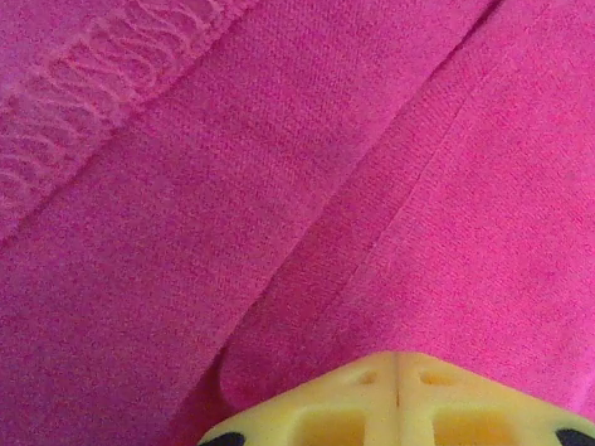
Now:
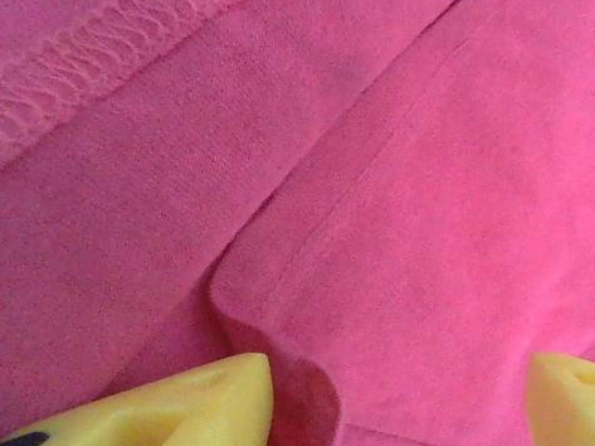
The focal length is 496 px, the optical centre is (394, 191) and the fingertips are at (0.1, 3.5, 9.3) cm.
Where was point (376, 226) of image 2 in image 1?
[403, 288]
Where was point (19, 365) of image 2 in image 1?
out of view
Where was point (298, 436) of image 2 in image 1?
out of view
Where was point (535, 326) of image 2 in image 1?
out of view
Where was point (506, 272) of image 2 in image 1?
[566, 311]
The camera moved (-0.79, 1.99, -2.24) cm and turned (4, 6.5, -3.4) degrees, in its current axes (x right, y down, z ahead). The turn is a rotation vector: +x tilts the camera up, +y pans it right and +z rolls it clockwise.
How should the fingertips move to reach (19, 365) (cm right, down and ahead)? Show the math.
Match in image 1: out of view, so can't triangulate
Estimated depth ≈ 7.4 cm
Right of the camera = (x − centre x) × depth ÷ focal length = (19 − 394) × 7.4 ÷ 496 = -5.6 cm
Down from the camera = (y − centre y) × depth ÷ focal length = (365 − 191) × 7.4 ÷ 496 = 2.6 cm
From the fingertips = (right, down, depth) − fingertips = (-5.6, 2.6, 7.4) − (0.1, 3.5, 9.3) = (-5.7, -0.9, -1.9) cm
Between the fingers? no
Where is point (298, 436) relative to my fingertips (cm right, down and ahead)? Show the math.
Match in image 1: out of view, so can't triangulate
Estimated depth ≈ 9.7 cm
Right of the camera = (x − centre x) × depth ÷ focal length = (298 − 394) × 9.7 ÷ 496 = -1.9 cm
Down from the camera = (y − centre y) × depth ÷ focal length = (436 − 191) × 9.7 ÷ 496 = 4.8 cm
From the fingertips = (right, down, depth) − fingertips = (-1.9, 4.8, 9.7) − (0.1, 3.5, 9.3) = (-2.0, 1.3, 0.4) cm
Between the fingers? maybe
